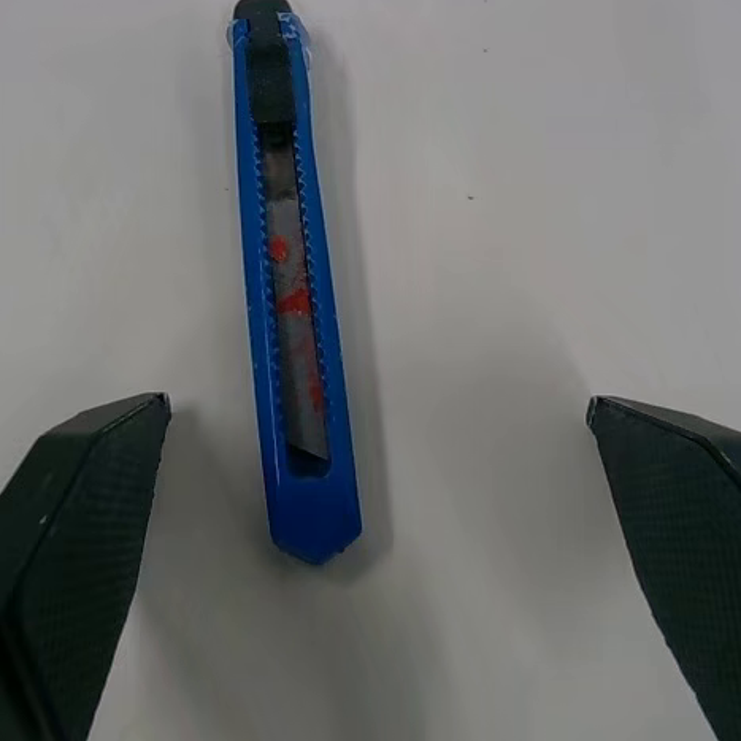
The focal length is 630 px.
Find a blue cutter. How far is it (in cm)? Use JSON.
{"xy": [313, 503], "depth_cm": 9.8}
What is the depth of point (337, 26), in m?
0.134
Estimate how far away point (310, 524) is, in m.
0.097
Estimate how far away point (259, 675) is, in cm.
9.6
